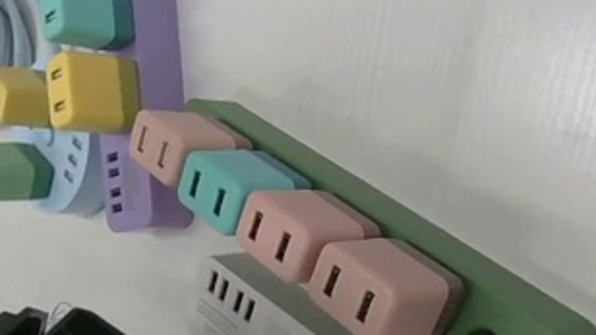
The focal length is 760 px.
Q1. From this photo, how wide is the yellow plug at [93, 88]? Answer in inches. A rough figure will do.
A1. Looks like 2 in.

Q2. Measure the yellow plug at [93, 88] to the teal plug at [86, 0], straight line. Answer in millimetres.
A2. 48 mm or so.

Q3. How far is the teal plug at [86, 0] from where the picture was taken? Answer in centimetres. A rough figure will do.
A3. Somewhere near 41 cm.

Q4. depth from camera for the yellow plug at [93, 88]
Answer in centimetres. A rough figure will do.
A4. Roughly 42 cm.

